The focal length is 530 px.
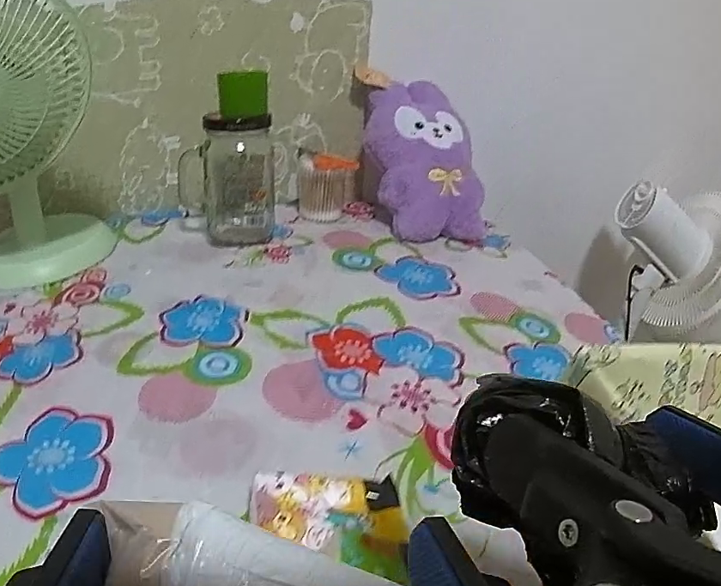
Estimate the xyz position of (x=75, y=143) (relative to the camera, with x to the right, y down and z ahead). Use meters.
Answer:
(-0.343, -0.201, 0.577)

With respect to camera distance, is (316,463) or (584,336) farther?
(584,336)

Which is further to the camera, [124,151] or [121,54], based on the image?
[124,151]

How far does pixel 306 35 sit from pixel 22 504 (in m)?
0.599

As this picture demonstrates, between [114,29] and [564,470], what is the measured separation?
651 millimetres

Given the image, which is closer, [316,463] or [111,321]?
[316,463]

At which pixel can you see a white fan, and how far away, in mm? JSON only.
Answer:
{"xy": [697, 270], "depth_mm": 727}

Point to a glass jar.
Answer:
(241, 181)

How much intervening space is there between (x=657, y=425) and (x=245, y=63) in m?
0.614

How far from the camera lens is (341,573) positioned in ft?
0.304

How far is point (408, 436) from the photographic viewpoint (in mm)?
324

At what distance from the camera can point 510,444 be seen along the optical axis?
0.108m

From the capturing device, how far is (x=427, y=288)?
511 millimetres

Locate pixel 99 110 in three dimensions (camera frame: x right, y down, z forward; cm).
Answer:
(-30.6, -23.9, 57.1)

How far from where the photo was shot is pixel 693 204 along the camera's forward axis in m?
0.779

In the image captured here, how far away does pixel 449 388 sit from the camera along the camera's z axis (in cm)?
37.3

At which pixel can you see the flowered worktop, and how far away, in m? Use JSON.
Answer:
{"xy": [166, 399], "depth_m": 0.331}

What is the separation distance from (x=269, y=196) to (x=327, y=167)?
0.089 metres

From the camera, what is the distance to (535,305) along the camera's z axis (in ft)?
1.678

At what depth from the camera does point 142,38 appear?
550mm
